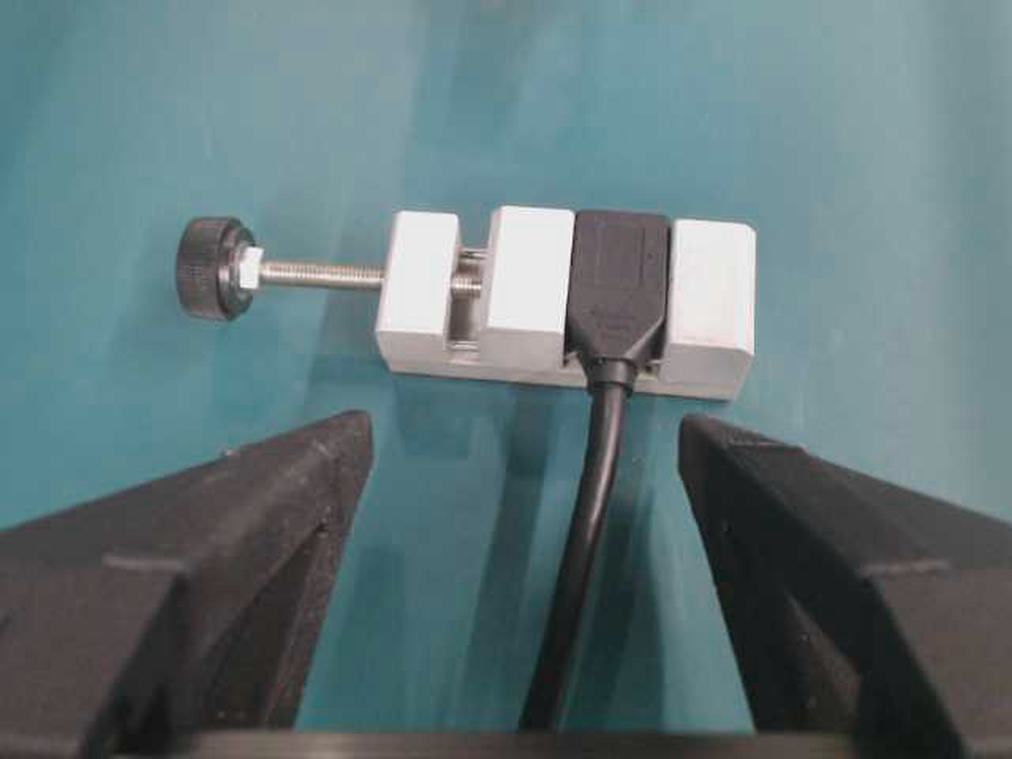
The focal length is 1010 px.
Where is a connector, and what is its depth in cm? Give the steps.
Pixel: (617, 307)
Endpoints: (567, 296), (667, 305)
Size in pixels = √((667 - 567)² + (305 - 296)²) = 100 px
True size ≈ 1.6 cm
Depth = focal length · true size / size in pixels = 1010 · 1.6 / 100 = 16.2 cm
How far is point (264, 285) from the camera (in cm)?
19.5
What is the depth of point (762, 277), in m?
0.19
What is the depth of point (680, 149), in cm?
20.5
